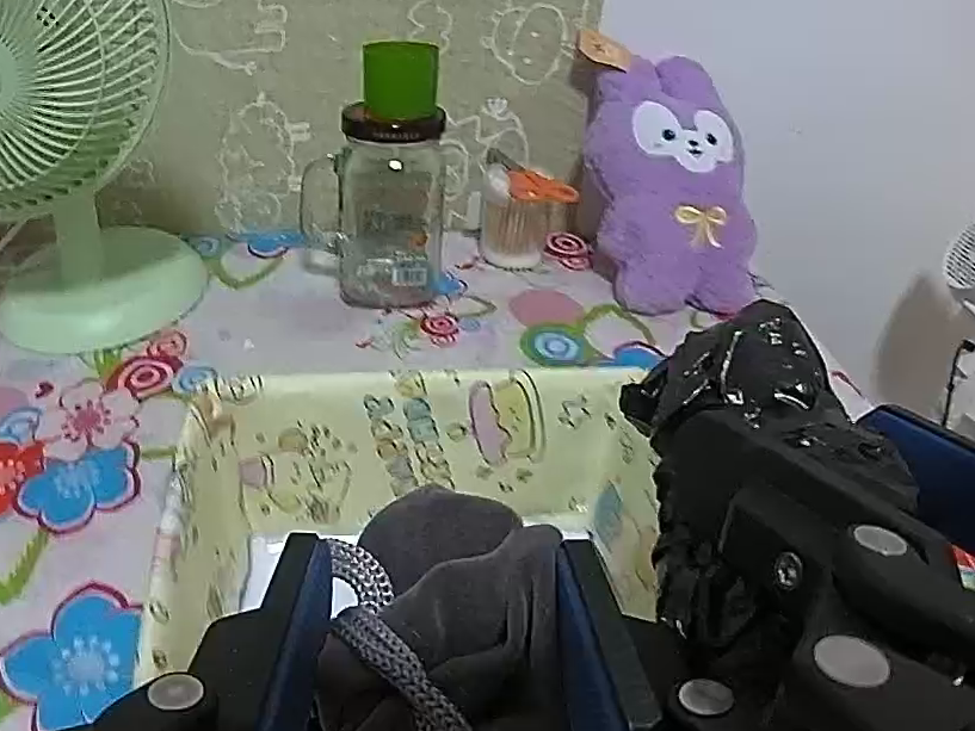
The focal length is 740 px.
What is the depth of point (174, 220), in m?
0.625
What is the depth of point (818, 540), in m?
0.083
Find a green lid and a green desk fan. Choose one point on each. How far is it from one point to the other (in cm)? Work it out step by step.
Green lid: pixel (396, 68), depth ~ 45.0 cm
Green desk fan: pixel (5, 13), depth ~ 30.3 cm
Offset across the image ~ 19.9 cm
Depth offset = 45.0 - 30.3 = 14.7 cm
Straight-line distance = sqrt(offset across the image**2 + depth offset**2) = sqrt(19.9**2 + 14.7**2) = 24.7 cm
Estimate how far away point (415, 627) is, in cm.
11.2
